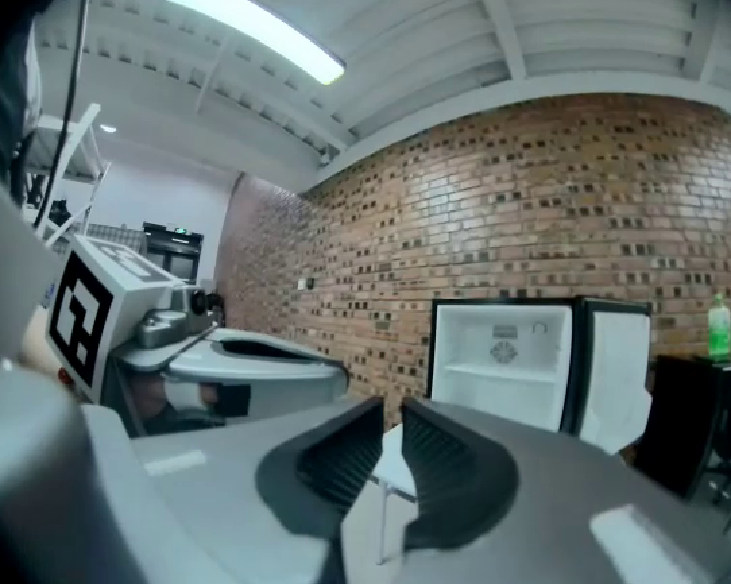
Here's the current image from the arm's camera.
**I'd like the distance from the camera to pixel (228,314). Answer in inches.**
158.1 inches

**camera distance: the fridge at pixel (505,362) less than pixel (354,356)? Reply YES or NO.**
YES

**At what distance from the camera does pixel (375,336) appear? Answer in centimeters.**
127.3 centimeters

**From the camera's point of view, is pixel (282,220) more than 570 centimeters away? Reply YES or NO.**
NO

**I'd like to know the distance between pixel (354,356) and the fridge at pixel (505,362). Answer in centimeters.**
99.1 centimeters

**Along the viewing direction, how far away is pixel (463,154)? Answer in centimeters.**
99.2 centimeters

